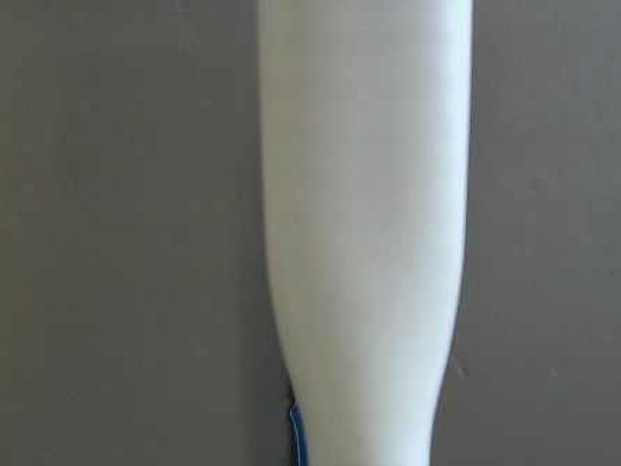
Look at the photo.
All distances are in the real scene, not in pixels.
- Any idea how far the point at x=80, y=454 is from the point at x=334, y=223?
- 27.0 centimeters
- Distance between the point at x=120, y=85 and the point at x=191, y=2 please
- 5.1 centimeters
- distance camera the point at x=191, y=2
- 29.7 centimeters
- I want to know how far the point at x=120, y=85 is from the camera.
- 30.1 centimeters
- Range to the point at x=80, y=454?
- 32.0 centimeters
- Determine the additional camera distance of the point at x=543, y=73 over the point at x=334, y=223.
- 19.5 centimeters
